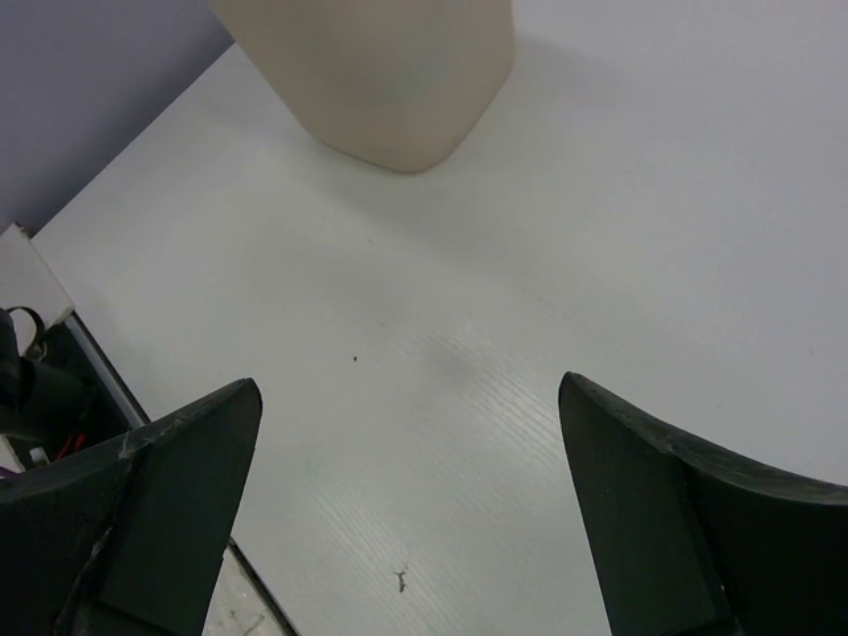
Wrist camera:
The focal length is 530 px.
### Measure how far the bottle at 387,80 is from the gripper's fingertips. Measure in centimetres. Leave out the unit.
27.6

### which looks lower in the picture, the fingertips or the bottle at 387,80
the fingertips

